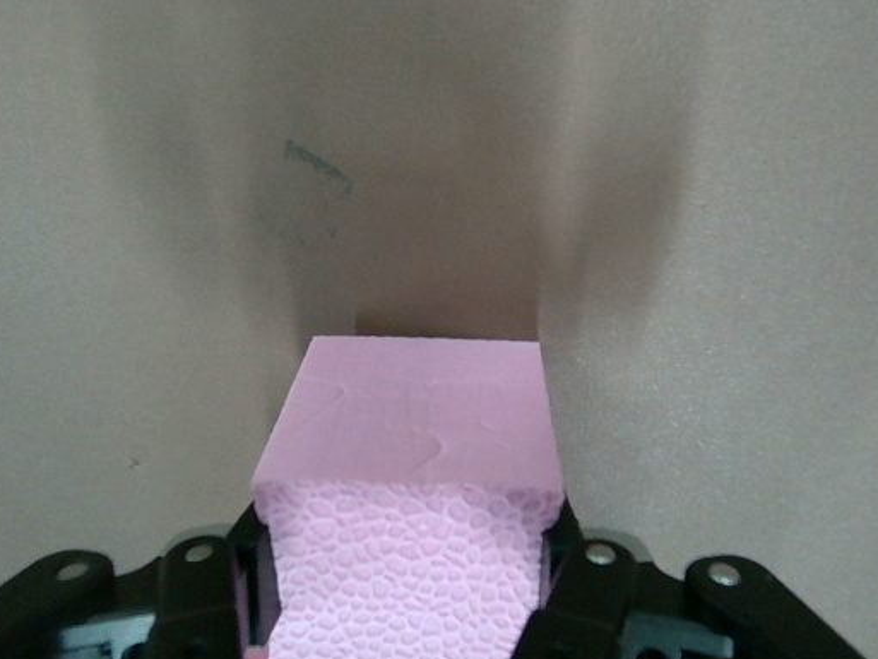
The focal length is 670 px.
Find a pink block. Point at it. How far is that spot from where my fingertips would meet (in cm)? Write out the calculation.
Where the fingertips would meet: pixel (417, 518), depth: about 16.4 cm
Pink block: pixel (413, 509), depth: about 12.3 cm
Forward = object depth - fingertip depth = 12.3 - 16.4 = -4.1 cm
Right of the fingertips: about 0.2 cm
Down from the fingertips: about -1.8 cm
Total distance = sqrt(forward^2 + right^2 + down^2) = sqrt((-4.1)^2 + 0.2^2 + (-1.8)^2) = 4.5 cm
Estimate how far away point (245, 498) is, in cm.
21.0
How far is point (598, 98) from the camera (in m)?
0.152
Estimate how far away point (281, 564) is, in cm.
12.8
